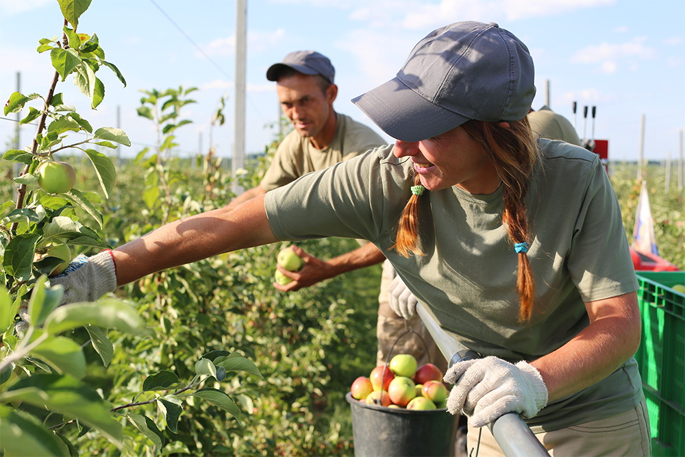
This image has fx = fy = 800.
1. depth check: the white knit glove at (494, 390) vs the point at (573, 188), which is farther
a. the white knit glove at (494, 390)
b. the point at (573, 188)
b
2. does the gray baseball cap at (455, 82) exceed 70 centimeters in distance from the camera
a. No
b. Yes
b
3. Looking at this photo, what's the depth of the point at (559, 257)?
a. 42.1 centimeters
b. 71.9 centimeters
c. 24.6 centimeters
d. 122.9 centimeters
d
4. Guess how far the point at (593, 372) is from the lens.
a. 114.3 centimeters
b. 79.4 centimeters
a
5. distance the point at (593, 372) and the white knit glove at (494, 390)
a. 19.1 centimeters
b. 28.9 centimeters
a
